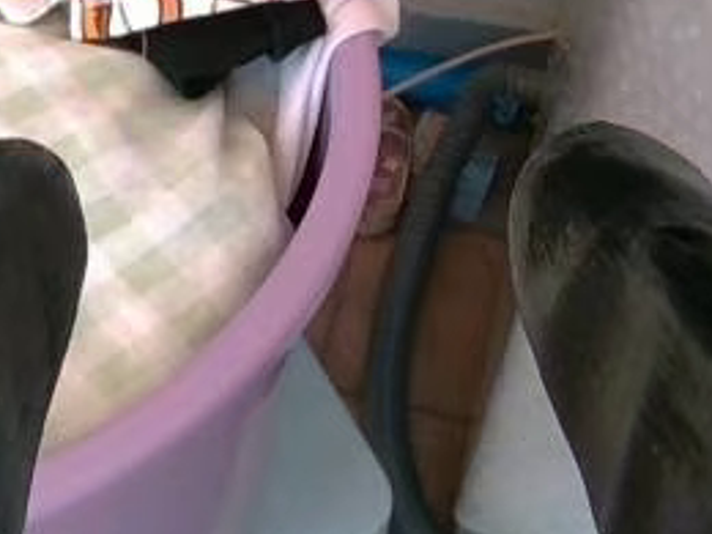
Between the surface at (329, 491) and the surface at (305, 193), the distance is 0.295 m.
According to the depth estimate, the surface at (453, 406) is 0.937 m from the camera.
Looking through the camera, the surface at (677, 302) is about 0.075 m away.
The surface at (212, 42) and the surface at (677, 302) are 0.294 m apart.
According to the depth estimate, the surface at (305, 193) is 0.361 m from the camera.
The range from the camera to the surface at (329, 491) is 0.618 m.
